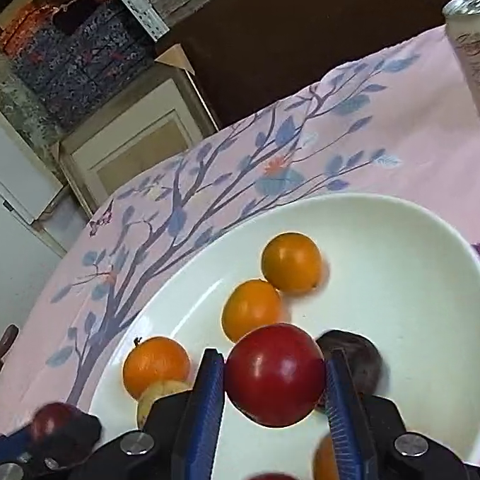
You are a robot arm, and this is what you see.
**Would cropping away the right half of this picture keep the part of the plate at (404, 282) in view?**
no

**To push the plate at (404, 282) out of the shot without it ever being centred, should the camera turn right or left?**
left

